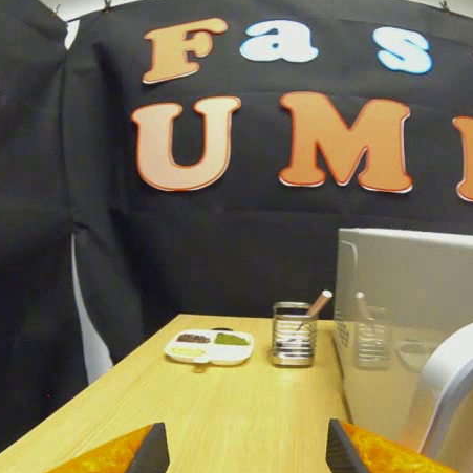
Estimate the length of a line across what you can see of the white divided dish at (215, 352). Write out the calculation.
Real span: about 17.2 cm
Opposite edges: (166, 345), (253, 348)
Apparent span = sqrt((253 - 166)^2 + (348 - 345)^2) = 87 px
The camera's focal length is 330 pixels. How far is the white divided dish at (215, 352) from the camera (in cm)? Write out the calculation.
Depth = focal length * real span / apparent span = 330 * 17.2 / 87 = 65.2 cm
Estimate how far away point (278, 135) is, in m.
0.828
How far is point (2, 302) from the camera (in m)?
0.680
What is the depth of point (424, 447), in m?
0.123
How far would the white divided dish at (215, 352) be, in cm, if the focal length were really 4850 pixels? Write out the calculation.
Depth = focal length * real span / apparent span = 4850 * 17.2 / 87 = 958.9 cm
